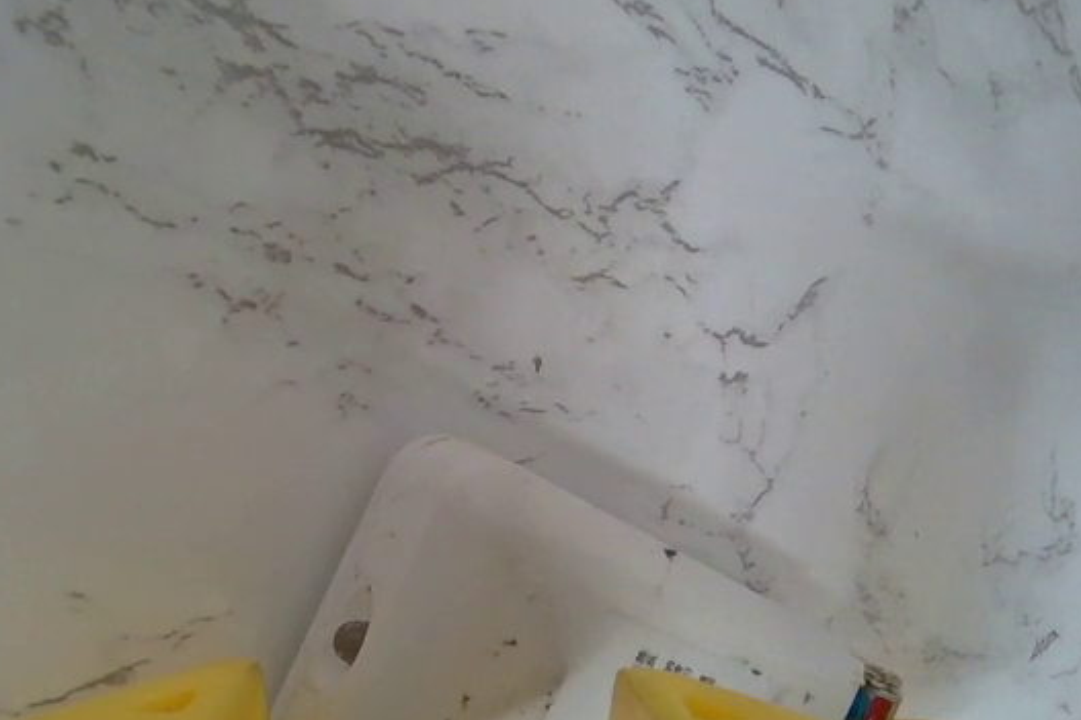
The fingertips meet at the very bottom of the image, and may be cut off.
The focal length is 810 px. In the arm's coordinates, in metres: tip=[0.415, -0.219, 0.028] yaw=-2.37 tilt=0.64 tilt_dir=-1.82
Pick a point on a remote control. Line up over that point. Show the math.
Remote control: at (458, 624)
Going straight down, the gripper lands at: (442, 706)
Offset right in the picture: about 0.001 m
Offset up in the picture: about 0.012 m
Picture right, in the arm's axes = (cos(yaw), sin(yaw)) = (cos(-2.37), sin(-2.37)) = (-0.717, -0.697)
Picture up, in the arm's axes = (-sin(yaw), cos(yaw)) = (0.697, -0.717)
Move = offset right * picture right + offset up * picture up = 0.001 * (-0.717, -0.697) + 0.012 * (0.697, -0.717) = (0.008, -0.009) m
Target = tip + move = (0.415, -0.219) + (0.008, -0.009) = (0.423, -0.228) m
Length of the move = sqrt(0.008^2 + (-0.009)^2) = 0.012 m
Lined up already (within 0.02 m)? 0.012 < 0.02, so yes
